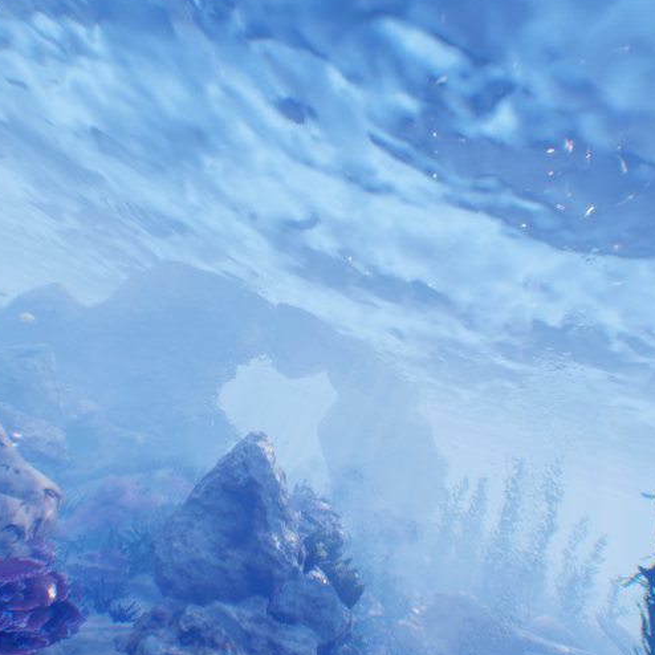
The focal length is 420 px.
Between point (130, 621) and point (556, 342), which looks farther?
point (556, 342)

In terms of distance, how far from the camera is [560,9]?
299 inches

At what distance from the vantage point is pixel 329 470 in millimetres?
34538

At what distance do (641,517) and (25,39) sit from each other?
302ft

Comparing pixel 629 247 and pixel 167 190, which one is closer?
pixel 629 247

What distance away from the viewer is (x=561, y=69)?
27.8 ft

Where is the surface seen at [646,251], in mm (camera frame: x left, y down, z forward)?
(-8483, -1962, 12173)

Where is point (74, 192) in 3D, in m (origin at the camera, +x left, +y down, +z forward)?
(12.85, -6.75, 21.34)

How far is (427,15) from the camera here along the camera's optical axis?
27.2ft

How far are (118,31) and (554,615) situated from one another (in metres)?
29.8

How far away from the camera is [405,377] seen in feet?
111

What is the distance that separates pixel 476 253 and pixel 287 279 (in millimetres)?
10707

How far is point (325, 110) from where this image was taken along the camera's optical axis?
438 inches

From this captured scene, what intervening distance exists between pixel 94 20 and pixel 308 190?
702cm

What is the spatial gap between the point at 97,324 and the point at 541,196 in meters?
21.8

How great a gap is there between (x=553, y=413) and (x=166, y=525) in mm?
28372

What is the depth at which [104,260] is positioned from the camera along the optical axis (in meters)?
31.9

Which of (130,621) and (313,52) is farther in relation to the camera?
(313,52)

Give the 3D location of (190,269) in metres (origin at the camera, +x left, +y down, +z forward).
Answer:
(8.39, -3.41, 25.65)

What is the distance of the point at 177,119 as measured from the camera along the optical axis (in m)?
13.3

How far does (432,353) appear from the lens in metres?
26.4

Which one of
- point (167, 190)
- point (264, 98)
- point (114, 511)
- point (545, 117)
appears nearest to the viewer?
point (545, 117)

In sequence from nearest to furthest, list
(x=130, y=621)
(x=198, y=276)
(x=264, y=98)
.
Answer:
(x=130, y=621)
(x=264, y=98)
(x=198, y=276)
